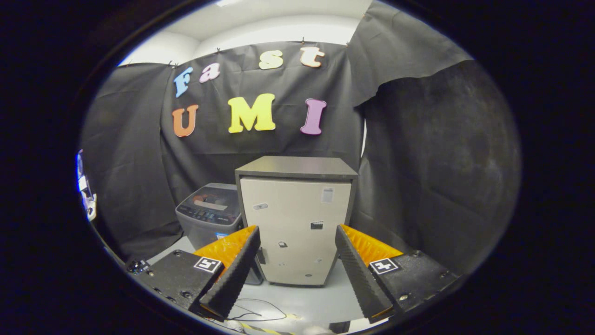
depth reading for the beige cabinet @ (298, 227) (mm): 471
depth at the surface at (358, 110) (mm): 893
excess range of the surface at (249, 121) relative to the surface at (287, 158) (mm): 286
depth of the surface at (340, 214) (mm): 450
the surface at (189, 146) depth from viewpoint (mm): 1019
